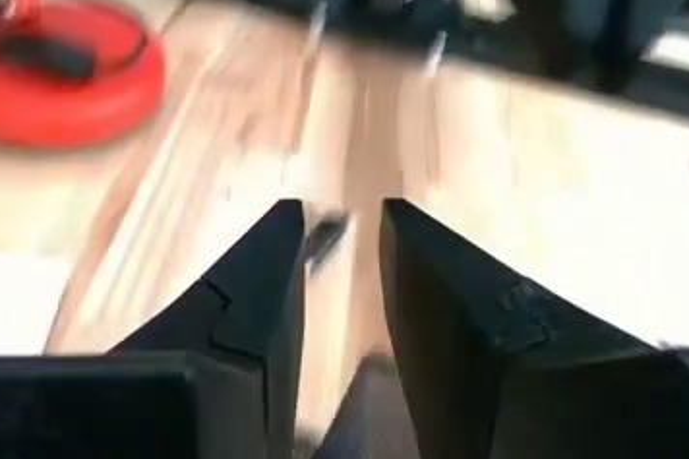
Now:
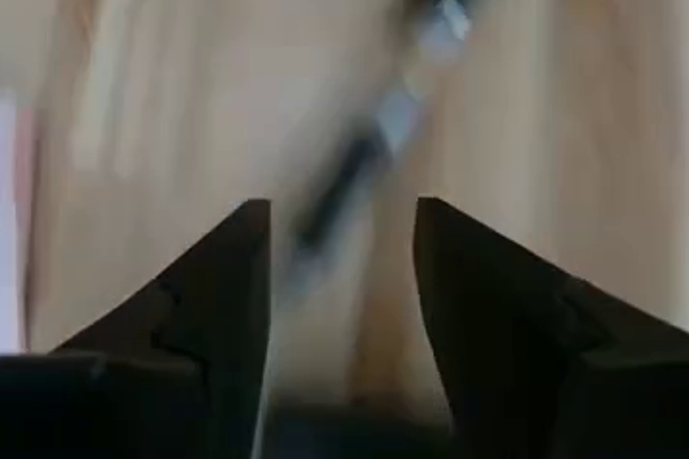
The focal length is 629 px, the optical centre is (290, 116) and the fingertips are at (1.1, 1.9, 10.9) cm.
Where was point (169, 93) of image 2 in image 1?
[144, 286]
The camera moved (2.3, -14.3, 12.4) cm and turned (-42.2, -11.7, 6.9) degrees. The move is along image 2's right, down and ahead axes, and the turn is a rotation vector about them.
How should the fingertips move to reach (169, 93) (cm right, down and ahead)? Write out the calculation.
Same point in image 1: (144, 286)
Lens distortion: small
Corrected for the turn = (144, 286) rotated by (42.2, 11.7, -6.9) degrees = (267, -194)
Parallax in y = -194 - 93 = -287 px
Pixels from centre = -194 - 116 = -310 px
Depth = (focal length * move down - pixels from centre * move ahead) / parallax = (629 * (-14.3) - (-310) * 12.4) / (-287) = (-8994.7 - (-3844)) / (-287) = -5150.7 / (-287) = 17.9 cm
Right of the camera = (x - centre x) * depth / focal length = (169 - 290) * 17.9 / 629 = -3.4 cm
Down from the camera = (y - centre y) * depth / focal length = (93 - 116) * 17.9 / 629 = -0.7 cm
From the fingertips = (right, down, depth) - fingertips = (-3.4, -0.7, 17.9) - (1.1, 1.9, 10.9) = (-4.5, -2.6, 7.0) cm
Is that point where the fingertips would close? no
